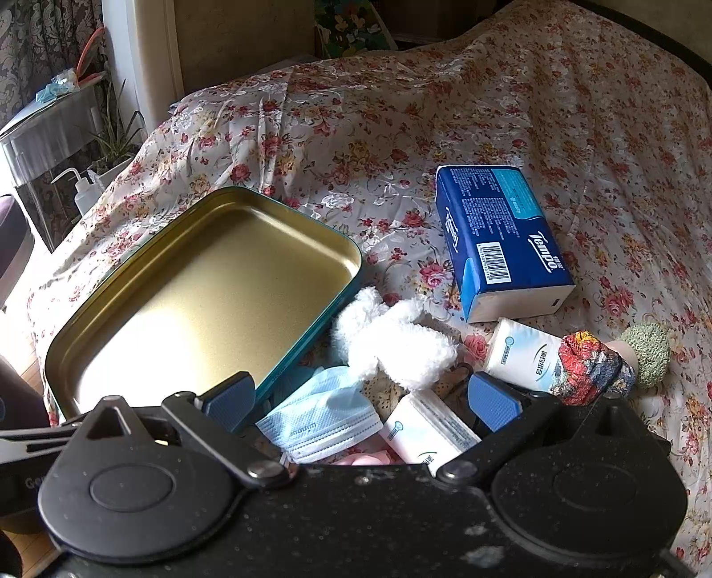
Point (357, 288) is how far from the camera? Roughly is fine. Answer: approximately 28 cm
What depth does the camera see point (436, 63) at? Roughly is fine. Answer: approximately 57 cm
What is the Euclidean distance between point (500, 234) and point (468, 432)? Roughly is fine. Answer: approximately 16 cm
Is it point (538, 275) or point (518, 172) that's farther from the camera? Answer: point (518, 172)
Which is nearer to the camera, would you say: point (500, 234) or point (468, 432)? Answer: point (468, 432)
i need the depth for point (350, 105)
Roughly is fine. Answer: approximately 39 cm
